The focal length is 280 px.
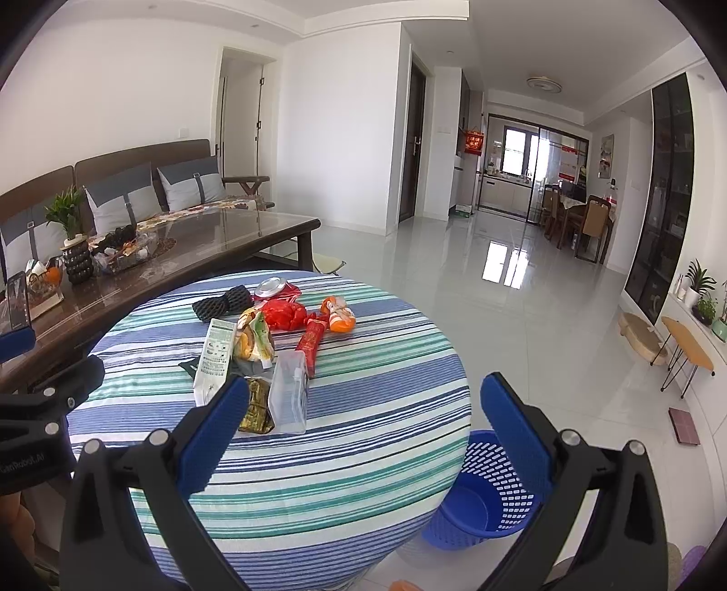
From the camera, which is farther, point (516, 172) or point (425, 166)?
point (516, 172)

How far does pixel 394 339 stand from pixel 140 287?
60.0 cm

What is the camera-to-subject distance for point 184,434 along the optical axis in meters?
0.06

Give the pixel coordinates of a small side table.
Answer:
(686, 350)

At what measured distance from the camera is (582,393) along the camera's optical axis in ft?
3.10

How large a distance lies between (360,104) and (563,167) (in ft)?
13.90

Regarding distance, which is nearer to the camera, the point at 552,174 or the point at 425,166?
the point at 425,166

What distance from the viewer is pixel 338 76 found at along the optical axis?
2167 mm

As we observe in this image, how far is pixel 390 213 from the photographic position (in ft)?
9.05

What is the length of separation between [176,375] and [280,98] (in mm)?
3327

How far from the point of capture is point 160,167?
5.175 ft

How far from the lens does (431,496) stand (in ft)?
0.74

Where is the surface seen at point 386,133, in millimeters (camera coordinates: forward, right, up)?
(2301, 219, 1583)

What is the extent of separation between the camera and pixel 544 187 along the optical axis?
433.1 cm

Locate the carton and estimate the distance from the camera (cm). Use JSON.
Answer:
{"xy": [215, 355], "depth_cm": 31.0}

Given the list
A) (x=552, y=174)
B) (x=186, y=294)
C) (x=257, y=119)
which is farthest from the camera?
(x=552, y=174)

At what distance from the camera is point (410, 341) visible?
46.9 cm

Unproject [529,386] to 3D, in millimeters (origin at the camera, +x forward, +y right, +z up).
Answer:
(1021, 721, -369)

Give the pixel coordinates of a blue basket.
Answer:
[482,496]

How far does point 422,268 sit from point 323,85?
220.6 cm
